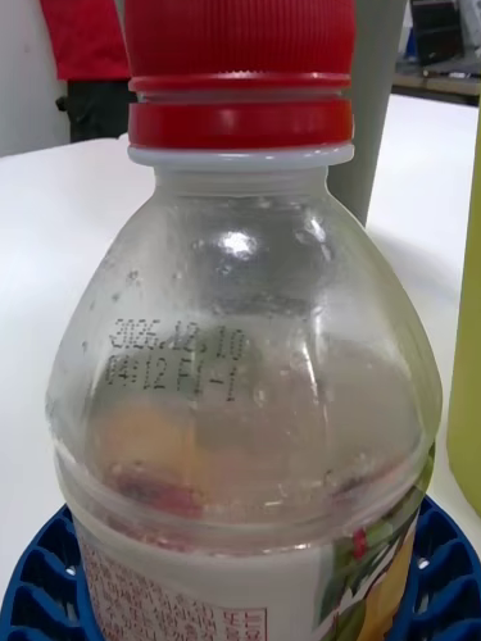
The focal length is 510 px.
**Pick the farther one: the spot at (17, 254) or the spot at (31, 462).**
the spot at (17, 254)

**please estimate depth for the spot at (445, 255)
Answer in cm.**
46.4 cm

**From the viewpoint of this shot, is the spot at (31, 237) under 30 cm away? Write 1 for yes and 0 for no.**
0

**How far does the spot at (12, 558) lie from the point of view of this shot, in cm?**
22.3 cm

**Camera distance of the spot at (364, 127), in cm?**
33.3 cm

**What's the distance between the spot at (18, 542) and the spot at (364, 127), in cm?**
31.2 cm

